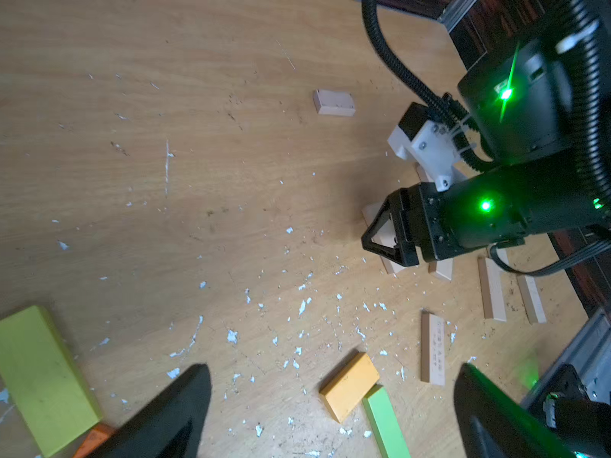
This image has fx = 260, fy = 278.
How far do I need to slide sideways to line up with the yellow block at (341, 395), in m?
0.015 m to the right.
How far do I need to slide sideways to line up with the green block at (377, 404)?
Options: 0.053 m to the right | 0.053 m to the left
0.053 m to the right
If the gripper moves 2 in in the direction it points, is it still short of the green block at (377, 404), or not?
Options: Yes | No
Yes
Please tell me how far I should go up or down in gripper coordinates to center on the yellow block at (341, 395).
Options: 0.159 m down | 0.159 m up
0.159 m down
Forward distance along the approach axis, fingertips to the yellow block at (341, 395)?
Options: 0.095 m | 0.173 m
0.095 m
